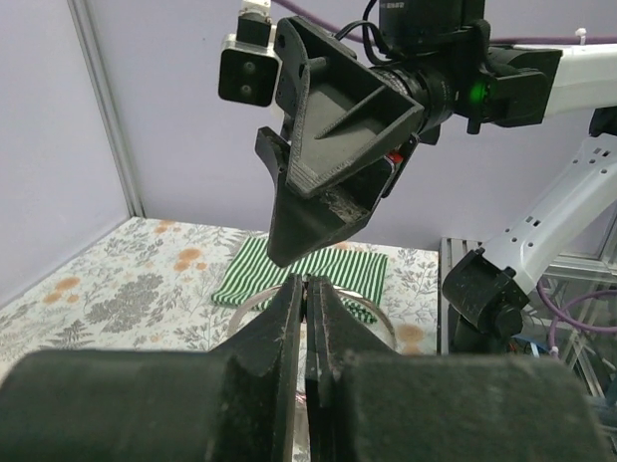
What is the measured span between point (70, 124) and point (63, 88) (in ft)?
0.228

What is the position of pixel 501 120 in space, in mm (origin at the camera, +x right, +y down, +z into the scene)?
(147, -84, 292)

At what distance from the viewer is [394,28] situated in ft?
0.868

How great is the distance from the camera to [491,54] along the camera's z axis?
298 millimetres

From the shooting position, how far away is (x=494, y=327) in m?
0.435

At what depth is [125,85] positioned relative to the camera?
828mm

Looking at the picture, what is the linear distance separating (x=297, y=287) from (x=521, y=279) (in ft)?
1.260

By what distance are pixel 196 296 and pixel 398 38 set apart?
526 millimetres

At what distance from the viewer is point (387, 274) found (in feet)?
2.275

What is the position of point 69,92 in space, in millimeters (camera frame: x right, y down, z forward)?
(-473, -275, 768)

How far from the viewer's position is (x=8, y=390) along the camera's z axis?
0.032m

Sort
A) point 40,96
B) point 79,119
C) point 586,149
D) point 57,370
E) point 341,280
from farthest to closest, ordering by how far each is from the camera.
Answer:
point 79,119
point 40,96
point 341,280
point 586,149
point 57,370

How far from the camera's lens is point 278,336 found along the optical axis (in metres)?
0.086

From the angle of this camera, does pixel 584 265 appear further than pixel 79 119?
No

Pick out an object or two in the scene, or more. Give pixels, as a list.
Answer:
- green-and-white striped cloth (321, 269)

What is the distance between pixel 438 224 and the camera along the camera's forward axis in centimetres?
79.1

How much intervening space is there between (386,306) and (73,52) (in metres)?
0.770

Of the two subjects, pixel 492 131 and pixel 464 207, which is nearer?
pixel 492 131
